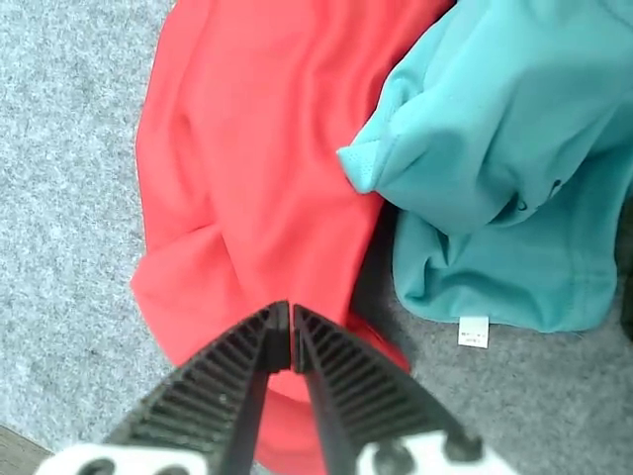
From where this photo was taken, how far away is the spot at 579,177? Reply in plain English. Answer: Measured from the camera, the spot at 579,177 is 17.9 cm away.
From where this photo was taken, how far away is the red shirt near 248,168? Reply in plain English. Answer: Measured from the camera, the red shirt near 248,168 is 19.8 cm away.
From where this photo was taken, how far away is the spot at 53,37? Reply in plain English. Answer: Measured from the camera, the spot at 53,37 is 27.6 cm away.
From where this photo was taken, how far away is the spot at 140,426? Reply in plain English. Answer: Measured from the camera, the spot at 140,426 is 8.2 cm away.
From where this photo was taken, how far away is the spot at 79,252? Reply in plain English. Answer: Measured from the camera, the spot at 79,252 is 28.3 cm away.
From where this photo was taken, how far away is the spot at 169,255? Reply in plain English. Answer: Measured from the camera, the spot at 169,255 is 24.3 cm away.
